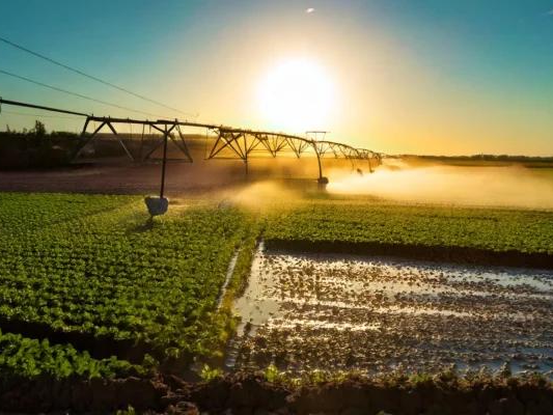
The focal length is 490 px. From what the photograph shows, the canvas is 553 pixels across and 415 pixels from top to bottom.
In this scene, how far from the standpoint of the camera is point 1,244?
20415mm

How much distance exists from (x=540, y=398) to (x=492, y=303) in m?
6.60

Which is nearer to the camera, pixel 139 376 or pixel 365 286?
pixel 139 376

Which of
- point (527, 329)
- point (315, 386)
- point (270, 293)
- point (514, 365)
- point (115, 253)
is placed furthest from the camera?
point (115, 253)

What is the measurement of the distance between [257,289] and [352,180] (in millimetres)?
61766

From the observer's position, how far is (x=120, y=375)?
9374 millimetres

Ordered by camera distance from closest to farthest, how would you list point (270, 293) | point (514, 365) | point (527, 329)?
1. point (514, 365)
2. point (527, 329)
3. point (270, 293)

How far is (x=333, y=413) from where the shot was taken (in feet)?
27.1

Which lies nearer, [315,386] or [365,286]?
[315,386]

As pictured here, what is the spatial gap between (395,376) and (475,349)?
9.76 ft

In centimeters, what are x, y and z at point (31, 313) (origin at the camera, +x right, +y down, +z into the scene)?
(-612, 266, 1224)

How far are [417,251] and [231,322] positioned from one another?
38.5 ft

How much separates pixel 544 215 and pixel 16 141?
68.2 m

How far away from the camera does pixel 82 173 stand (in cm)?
6297

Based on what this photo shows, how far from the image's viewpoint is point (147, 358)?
32.4 ft

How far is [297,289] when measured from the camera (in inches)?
624

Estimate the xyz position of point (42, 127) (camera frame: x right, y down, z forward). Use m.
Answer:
(-36.84, -12.63, 76.91)

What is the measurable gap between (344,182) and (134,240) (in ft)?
169

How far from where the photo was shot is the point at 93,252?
19352mm

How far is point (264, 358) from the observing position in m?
10.5

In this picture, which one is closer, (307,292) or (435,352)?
(435,352)

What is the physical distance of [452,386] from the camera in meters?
8.66

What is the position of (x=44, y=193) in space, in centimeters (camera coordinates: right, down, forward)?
(-2015, -121, 4243)
